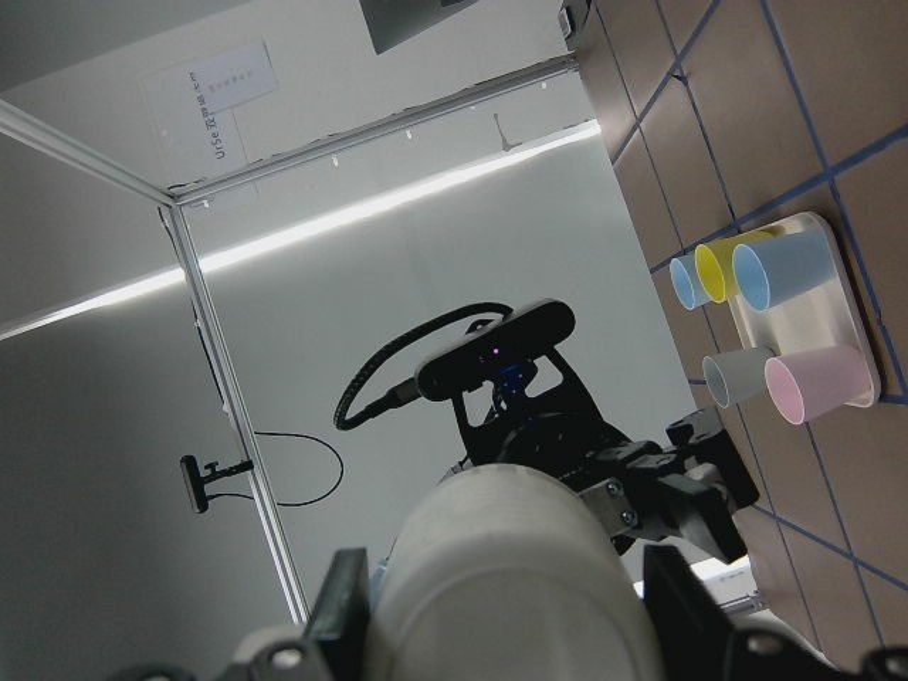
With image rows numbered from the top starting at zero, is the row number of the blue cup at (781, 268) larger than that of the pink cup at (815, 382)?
no
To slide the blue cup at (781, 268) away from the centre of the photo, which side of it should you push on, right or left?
left
